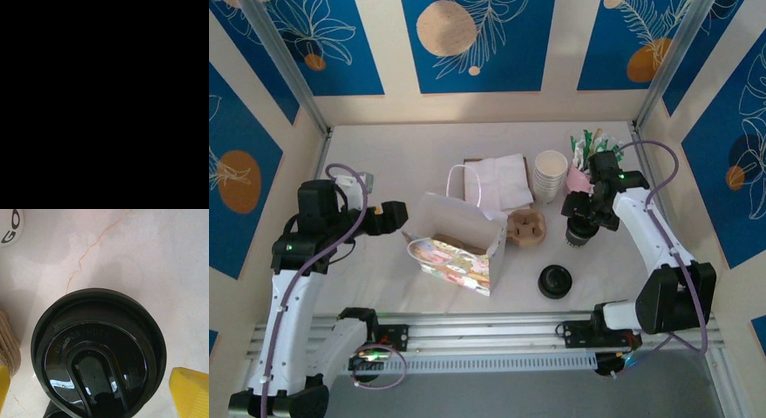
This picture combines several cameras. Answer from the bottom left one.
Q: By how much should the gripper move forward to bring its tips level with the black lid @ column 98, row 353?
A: 0.3in
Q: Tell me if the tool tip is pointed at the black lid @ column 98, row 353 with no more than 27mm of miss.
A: yes
